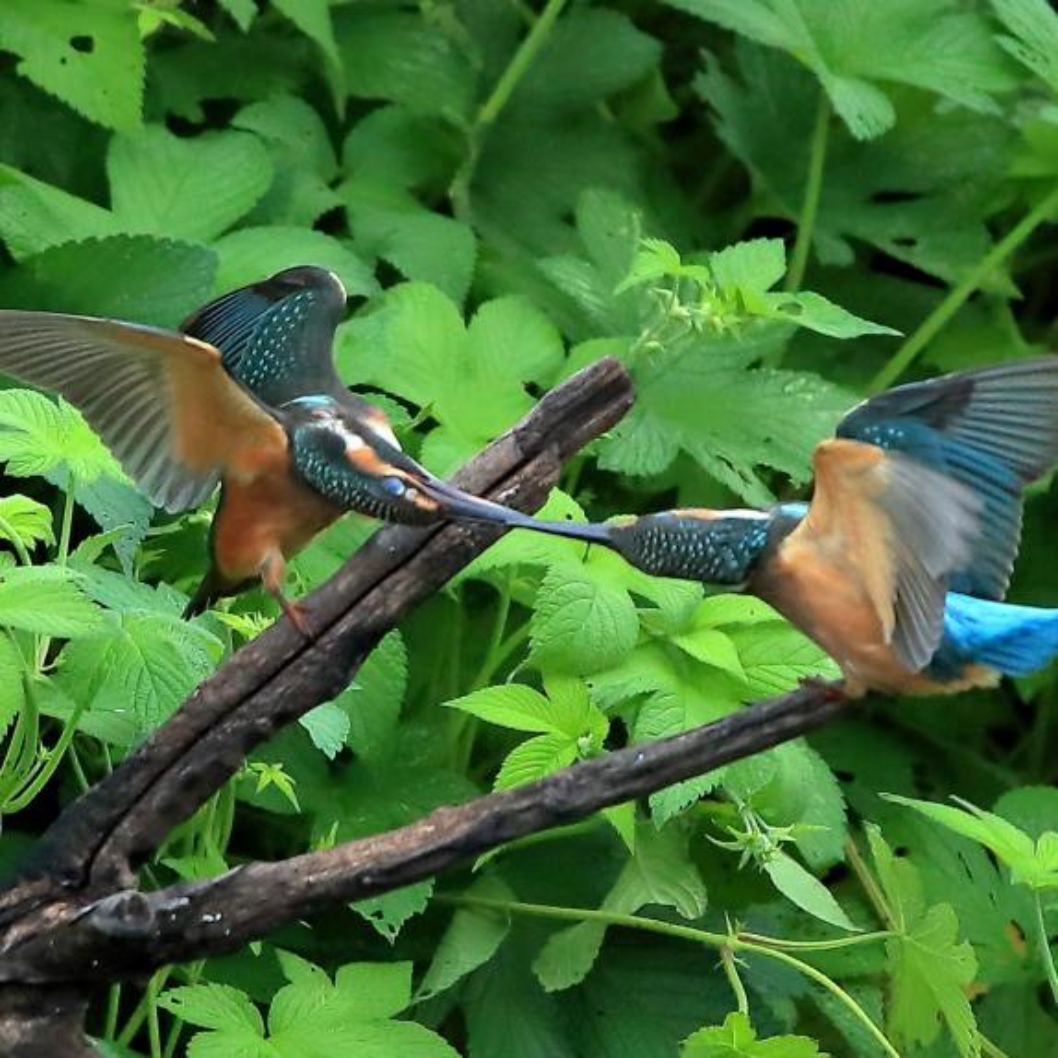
Prompt: Measure point (93, 813) to the plant stem at (810, 194), straight line. [centimetres]
Response: Approx. 34.7cm

Prompt: I need to know which of the green leaf at (865, 179) and point (93, 813) is farther from the camera.
Response: The green leaf at (865, 179)

Prompt: Looking from the camera, how much further away is point (489, 100) than point (705, 740) (centimetres)?
Response: Approx. 35.2cm

Prompt: Does the camera see point (354, 435) at a greater distance than the plant stem at (810, 194)? Return a boolean.
Response: False

Prompt: Can you estimate how far the green leaf at (865, 179) is from point (705, 740) (centimetres)?
Response: Approx. 40.5cm

